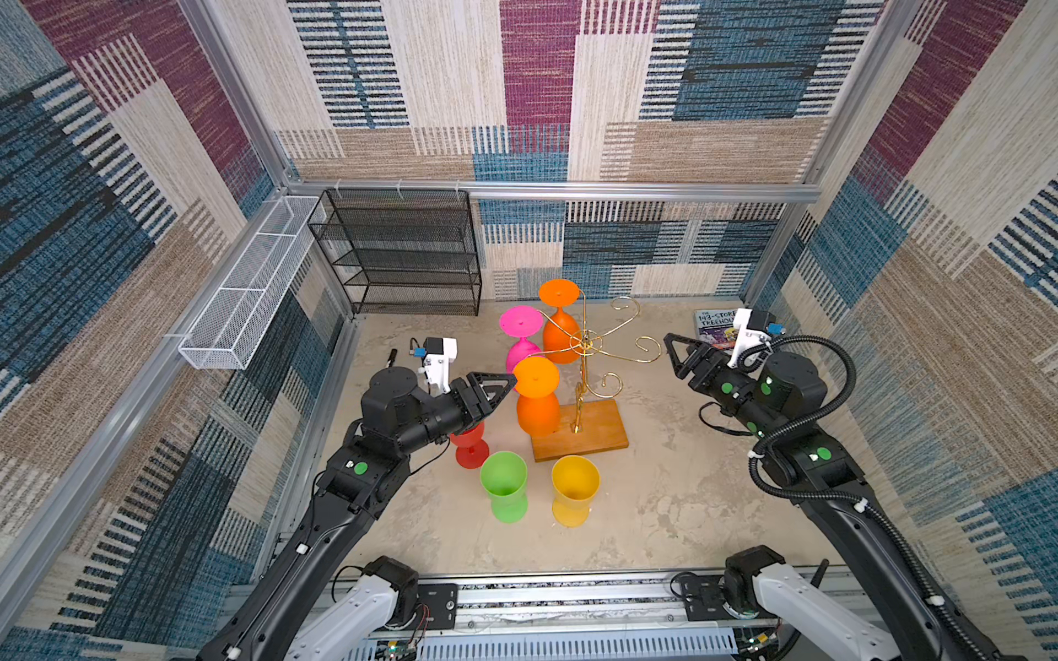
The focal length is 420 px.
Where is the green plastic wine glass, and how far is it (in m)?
(504, 474), 0.793 m
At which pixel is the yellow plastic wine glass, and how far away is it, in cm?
(576, 478), 79.2 cm
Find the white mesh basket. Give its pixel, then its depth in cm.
(228, 329), 72.0 cm
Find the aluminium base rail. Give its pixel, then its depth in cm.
(620, 618), 74.1 cm
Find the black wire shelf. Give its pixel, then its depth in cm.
(395, 252), 112.5 cm
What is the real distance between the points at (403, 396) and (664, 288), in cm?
95.8
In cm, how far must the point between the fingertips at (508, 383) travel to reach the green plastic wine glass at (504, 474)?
22.3
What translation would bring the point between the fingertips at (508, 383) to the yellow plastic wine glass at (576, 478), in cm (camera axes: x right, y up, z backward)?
12.1, -19.3, -12.3
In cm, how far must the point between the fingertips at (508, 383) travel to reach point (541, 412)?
10.7
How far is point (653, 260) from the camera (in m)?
1.183
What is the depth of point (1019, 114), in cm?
56.2
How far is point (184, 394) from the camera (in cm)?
68.3
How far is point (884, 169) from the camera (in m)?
0.783
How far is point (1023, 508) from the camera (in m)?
0.573
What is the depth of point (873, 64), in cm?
77.6
